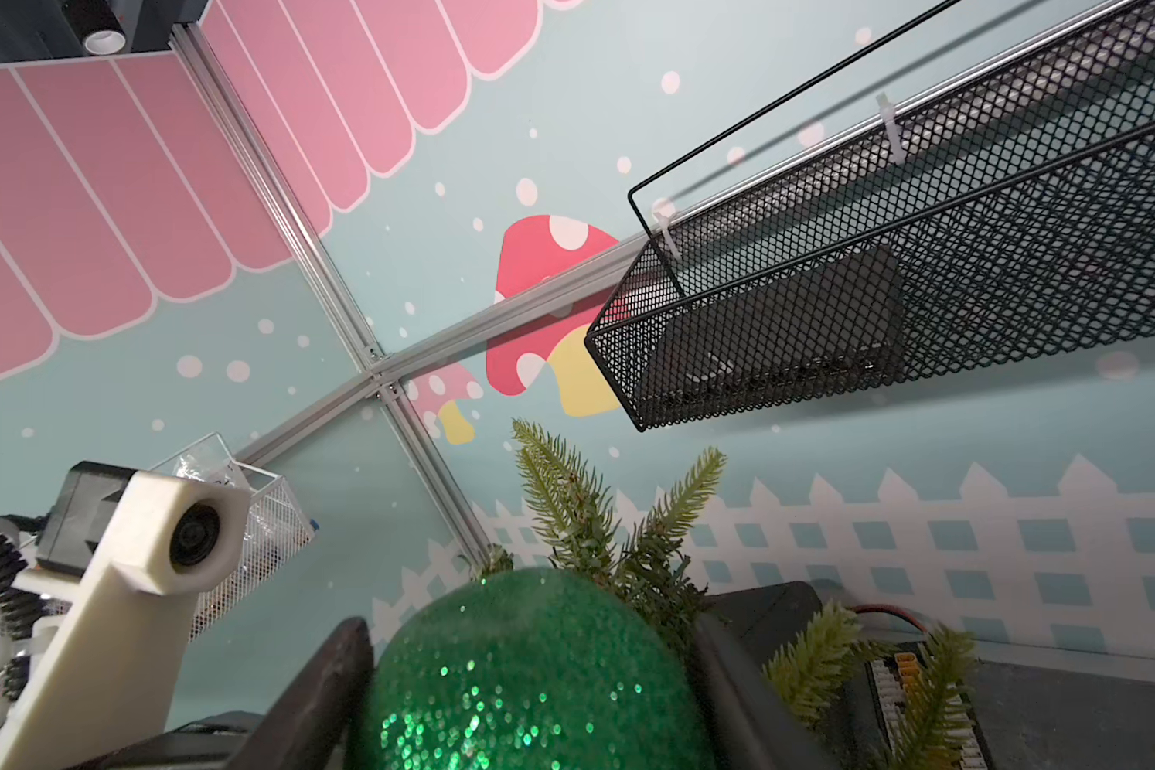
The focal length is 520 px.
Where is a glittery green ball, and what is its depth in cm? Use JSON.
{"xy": [527, 727], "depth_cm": 6.9}
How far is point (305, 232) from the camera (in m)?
0.782
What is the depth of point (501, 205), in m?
0.586
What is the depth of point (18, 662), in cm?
15.5
